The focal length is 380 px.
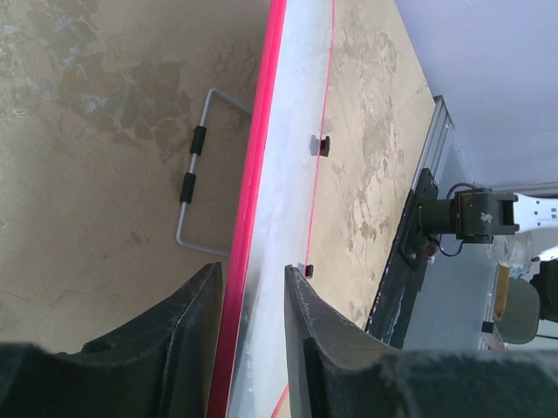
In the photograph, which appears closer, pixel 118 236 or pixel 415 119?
pixel 118 236

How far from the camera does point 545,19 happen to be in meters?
0.63

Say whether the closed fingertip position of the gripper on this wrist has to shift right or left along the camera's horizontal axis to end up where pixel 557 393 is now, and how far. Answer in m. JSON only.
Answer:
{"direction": "right", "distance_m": 0.035}

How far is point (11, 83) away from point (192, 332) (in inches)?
9.70

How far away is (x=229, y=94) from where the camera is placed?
379mm

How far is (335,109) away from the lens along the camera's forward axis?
520 mm

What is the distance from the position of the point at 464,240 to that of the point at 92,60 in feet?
1.93

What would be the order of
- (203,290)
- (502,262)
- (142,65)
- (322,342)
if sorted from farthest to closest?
(502,262), (142,65), (203,290), (322,342)

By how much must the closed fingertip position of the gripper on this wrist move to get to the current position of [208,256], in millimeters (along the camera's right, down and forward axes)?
(-55, 19, 203)

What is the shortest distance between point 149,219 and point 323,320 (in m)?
0.25

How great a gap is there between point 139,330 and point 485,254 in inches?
43.52

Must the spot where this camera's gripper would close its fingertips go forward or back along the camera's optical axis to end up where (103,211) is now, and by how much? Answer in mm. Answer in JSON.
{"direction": "forward", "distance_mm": 132}

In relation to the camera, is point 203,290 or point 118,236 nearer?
point 203,290

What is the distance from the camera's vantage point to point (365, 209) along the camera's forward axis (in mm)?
572

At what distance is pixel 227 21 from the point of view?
1.254 ft

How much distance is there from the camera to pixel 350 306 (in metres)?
0.53

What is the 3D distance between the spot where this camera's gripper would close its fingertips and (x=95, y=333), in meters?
0.19

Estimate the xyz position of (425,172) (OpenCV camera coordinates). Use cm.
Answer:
(28.2, -6.9, 72.3)

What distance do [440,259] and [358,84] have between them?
0.41m

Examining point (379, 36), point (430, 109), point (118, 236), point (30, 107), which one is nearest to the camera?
point (30, 107)

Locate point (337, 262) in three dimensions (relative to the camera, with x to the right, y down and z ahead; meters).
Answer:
(0.079, 0.073, 0.509)

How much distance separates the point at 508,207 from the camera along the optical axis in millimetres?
590

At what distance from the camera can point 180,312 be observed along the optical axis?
0.307 feet

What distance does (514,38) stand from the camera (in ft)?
2.21

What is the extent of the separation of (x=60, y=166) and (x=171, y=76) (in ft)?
0.42

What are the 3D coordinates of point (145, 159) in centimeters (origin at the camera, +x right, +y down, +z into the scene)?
(-11.1, -4.1, 30.8)

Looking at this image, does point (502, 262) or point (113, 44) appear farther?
point (502, 262)
